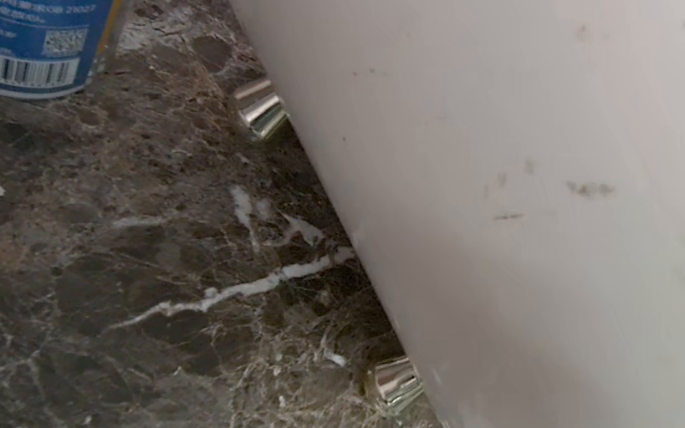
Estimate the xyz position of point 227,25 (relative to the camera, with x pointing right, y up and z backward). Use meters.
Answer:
(-0.049, 0.080, -0.281)

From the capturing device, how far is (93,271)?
22.1 cm

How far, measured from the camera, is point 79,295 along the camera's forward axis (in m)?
0.216

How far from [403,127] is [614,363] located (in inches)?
2.57

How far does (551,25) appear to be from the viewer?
3.83 inches

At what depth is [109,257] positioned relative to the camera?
225mm

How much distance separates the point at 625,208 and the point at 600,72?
0.078 feet

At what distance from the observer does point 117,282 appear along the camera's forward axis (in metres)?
0.224

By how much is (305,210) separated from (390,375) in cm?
8.1

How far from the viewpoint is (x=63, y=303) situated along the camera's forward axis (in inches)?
8.40

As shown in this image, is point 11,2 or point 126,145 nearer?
point 11,2

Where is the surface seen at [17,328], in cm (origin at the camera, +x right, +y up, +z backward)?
(-10.1, -3.6, -20.5)

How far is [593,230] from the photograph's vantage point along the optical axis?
101mm

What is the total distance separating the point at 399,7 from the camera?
117 mm

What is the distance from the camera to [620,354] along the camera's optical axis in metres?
0.104

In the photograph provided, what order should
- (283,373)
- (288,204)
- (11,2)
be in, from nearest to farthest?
(11,2), (283,373), (288,204)

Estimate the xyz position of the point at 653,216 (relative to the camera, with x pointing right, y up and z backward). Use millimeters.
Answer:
(57, 0, -93)

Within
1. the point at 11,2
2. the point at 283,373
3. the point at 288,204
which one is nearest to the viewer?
the point at 11,2

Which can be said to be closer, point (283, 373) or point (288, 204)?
point (283, 373)

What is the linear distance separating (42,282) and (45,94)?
2.49 inches

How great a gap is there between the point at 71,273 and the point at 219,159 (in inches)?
2.78

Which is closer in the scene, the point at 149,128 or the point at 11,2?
the point at 11,2

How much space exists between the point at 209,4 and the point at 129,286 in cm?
12.8
